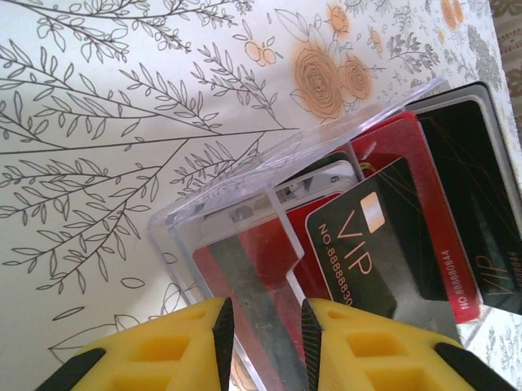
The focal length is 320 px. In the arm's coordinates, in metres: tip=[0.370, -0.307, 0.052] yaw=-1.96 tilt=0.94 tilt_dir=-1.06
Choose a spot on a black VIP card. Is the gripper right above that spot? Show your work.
Black VIP card: at (369, 235)
Going straight down, the gripper lands at: (269, 312)
Offset right in the picture: about 0.020 m
Offset up in the picture: about 0.021 m
Picture right, in the arm's axes = (cos(yaw), sin(yaw)) = (cos(-1.96), sin(-1.96)) = (-0.379, -0.925)
Picture up, in the arm's axes = (-sin(yaw), cos(yaw)) = (0.925, -0.379)
Move = offset right * picture right + offset up * picture up = 0.020 * (-0.379, -0.925) + 0.021 * (0.925, -0.379) = (0.012, -0.026) m
Goal = tip + move = (0.370, -0.307) + (0.012, -0.026) = (0.382, -0.333) m
Distance to move = sqrt(0.012^2 + (-0.026)^2) = 0.029 m
Lined up (within 0.02 m)? 0.029 >= 0.02, so no
